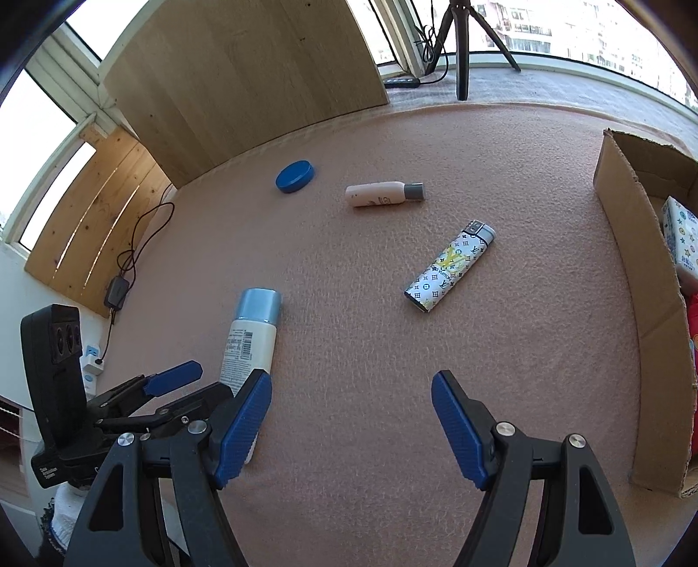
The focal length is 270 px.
Between the spot at pixel (505, 446) and the patterned lighter @ (450, 266), how much farther out is the latter?

11.6 centimeters

Between the spot at pixel (306, 254) and the spot at pixel (161, 216), how much farther out is the latter?

26.4 centimeters

Between the spot at pixel (470, 297) and the spot at pixel (410, 179), how much farther out is the latter?

6.5 centimeters

Between the spot at pixel (374, 524) and the spot at pixel (260, 306), how much farther out is the latter?

8.0 centimeters

Please estimate how far the spot at pixel (505, 446) lies from the patterned lighter @ (450, 266).

13.6 centimeters

